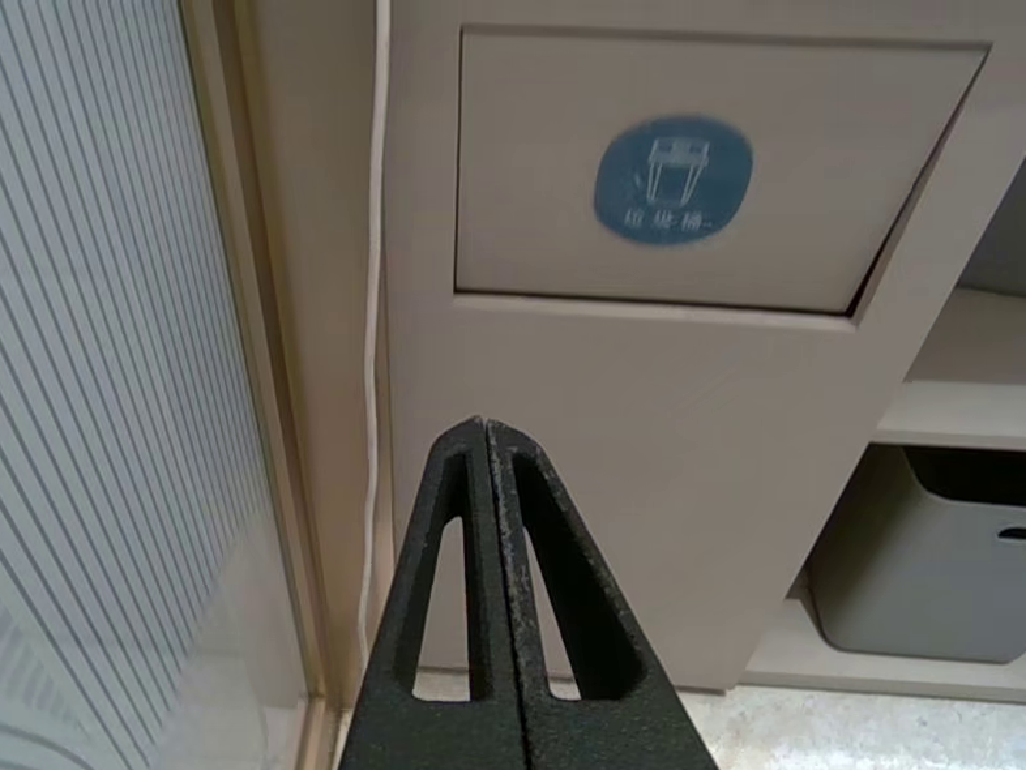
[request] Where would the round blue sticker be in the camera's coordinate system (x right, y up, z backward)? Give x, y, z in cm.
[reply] [17.8, 20.5, -56.6]
